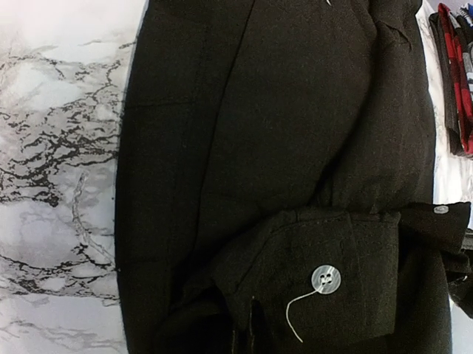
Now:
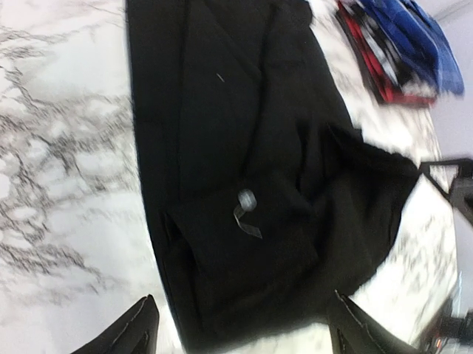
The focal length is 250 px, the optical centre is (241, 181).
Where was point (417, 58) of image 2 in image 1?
out of view
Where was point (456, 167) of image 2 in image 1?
out of view
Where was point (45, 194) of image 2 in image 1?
out of view
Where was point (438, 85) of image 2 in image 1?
out of view
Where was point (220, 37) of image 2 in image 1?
out of view
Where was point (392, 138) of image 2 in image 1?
[451, 193]
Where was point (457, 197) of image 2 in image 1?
moved
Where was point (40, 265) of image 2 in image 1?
out of view
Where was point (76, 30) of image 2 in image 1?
out of view
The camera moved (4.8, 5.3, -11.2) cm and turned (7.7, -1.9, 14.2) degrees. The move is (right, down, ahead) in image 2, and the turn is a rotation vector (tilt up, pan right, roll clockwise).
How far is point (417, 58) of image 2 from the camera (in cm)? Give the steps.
Match in image 1: out of view, so can't triangulate
Depth ≈ 26.9 cm
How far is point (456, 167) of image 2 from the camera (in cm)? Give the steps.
Match in image 1: out of view, so can't triangulate
Depth ≈ 20.9 cm
